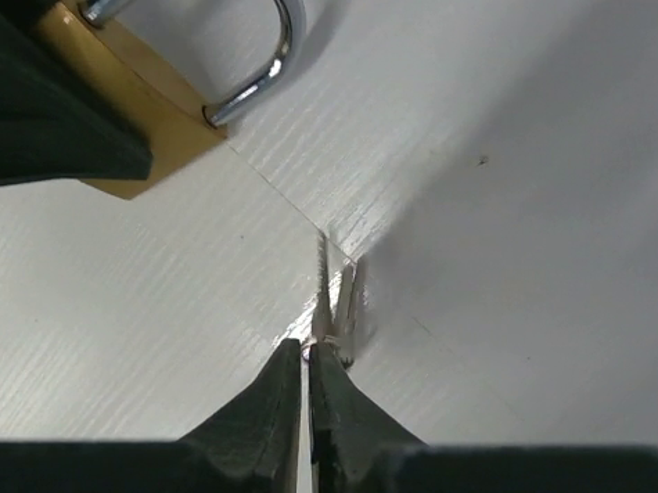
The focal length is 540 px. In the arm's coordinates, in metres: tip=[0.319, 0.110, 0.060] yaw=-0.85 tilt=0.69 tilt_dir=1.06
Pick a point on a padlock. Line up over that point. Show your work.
Padlock: at (122, 68)
Spot straight below the gripper: (346, 303)
Error right in the image ≈ -0.055 m
Error up in the image ≈ 0.078 m
Image right, in the arm's axes = (cos(yaw), sin(yaw)) = (cos(-0.85), sin(-0.85)) = (0.660, -0.751)
Image up, in the arm's axes = (-sin(yaw), cos(yaw)) = (0.751, 0.660)
Move = error right · image right + error up · image up = -0.055 · (0.660, -0.751) + 0.078 · (0.751, 0.660) = (0.022, 0.093) m
Goal = tip + move = (0.319, 0.110) + (0.022, 0.093) = (0.341, 0.203) m
Distance to move = √(0.022² + 0.093²) = 0.096 m
Lined up before moving (within 0.02 m)? 0.096 ≥ 0.02, so no
